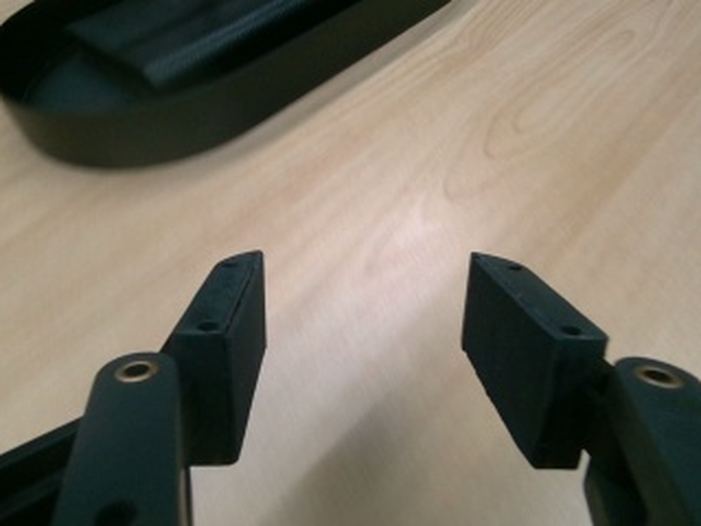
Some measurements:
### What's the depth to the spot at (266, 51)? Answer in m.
0.24 m

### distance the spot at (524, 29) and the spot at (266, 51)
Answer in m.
0.14 m

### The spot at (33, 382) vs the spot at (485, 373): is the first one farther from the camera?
yes

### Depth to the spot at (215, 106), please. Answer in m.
0.19 m

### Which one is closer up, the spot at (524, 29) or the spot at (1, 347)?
the spot at (1, 347)

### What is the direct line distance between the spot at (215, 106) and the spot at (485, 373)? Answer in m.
0.16 m

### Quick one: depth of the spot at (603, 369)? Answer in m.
0.07 m

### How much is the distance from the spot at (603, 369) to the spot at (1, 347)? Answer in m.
0.17 m

